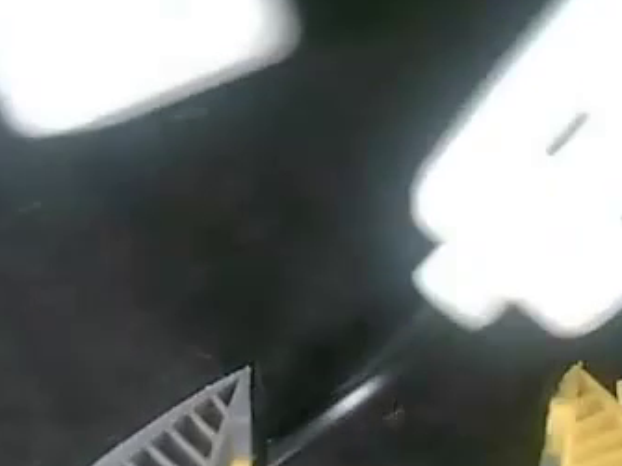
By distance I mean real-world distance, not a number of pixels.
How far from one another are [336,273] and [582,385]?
1.49 inches

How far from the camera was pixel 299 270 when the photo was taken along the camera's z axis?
0.396 ft

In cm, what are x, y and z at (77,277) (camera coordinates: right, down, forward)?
(-3.4, 0.7, 12.4)

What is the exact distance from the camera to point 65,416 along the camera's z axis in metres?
0.130

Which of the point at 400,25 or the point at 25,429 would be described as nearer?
the point at 400,25

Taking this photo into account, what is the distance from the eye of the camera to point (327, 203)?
0.118 meters

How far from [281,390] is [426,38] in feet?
0.179

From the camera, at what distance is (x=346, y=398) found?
0.125 m

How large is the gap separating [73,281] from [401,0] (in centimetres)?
6.1

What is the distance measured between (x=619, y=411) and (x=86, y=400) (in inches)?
3.05

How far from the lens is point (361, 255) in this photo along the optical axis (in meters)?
0.119

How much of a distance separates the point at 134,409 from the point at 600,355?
70 millimetres

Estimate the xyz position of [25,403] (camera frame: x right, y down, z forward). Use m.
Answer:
(-0.044, 0.026, 0.130)

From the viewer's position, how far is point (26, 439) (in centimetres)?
13.2

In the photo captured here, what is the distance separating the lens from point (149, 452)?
0.102 meters

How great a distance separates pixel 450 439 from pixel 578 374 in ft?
0.070

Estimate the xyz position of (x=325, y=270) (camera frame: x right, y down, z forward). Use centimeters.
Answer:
(0.2, 0.5, 12.0)

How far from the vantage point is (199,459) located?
0.334 ft

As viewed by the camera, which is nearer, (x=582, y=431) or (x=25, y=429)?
(x=582, y=431)

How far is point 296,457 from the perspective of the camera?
128mm
